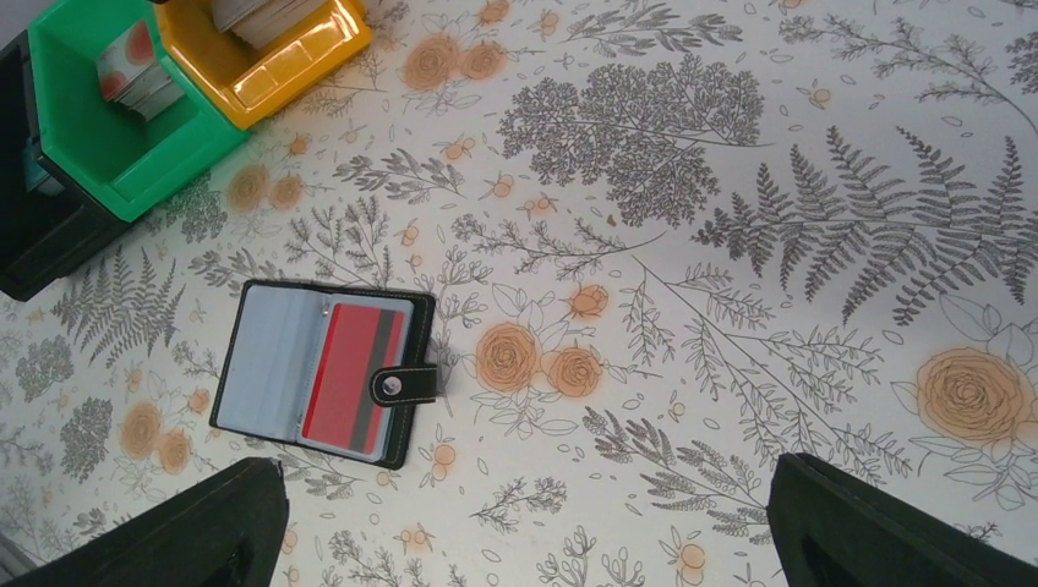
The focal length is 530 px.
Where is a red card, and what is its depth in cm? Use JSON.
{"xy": [361, 341], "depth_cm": 32.3}
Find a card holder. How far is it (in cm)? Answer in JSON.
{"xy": [329, 378], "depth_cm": 32.5}
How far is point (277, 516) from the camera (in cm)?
9.4
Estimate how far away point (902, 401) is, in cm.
23.0
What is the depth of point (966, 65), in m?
0.253
